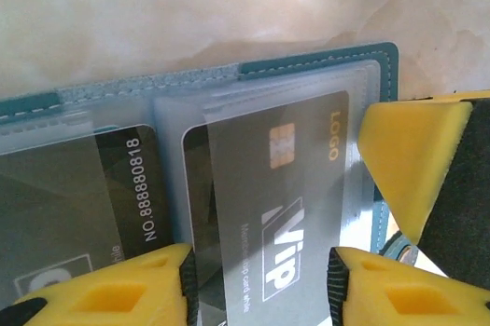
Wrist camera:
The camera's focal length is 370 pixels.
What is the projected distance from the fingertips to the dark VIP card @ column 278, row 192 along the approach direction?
Estimated 0.016 metres.
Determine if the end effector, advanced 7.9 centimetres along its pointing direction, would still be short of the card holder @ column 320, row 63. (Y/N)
N
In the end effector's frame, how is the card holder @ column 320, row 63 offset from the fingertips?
Go 0.016 metres to the right, 0.041 metres up and 0.040 metres forward.
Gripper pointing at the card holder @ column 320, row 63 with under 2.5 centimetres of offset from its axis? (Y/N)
N
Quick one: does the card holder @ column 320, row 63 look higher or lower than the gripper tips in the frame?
In the frame, the card holder @ column 320, row 63 appears higher than the gripper tips.
